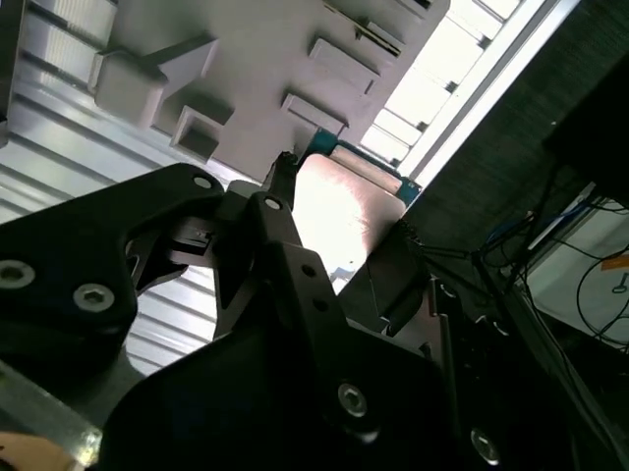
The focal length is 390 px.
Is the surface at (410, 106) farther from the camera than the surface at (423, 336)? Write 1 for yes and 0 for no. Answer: 1
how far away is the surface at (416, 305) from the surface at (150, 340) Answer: 46.2 cm.
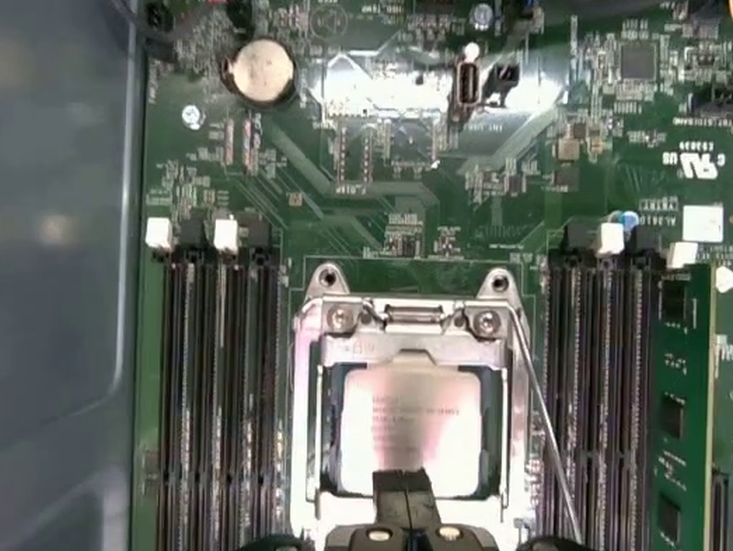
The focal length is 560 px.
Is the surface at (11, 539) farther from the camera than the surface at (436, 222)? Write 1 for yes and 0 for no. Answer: 0
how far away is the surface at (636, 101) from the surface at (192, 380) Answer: 17.1 cm.
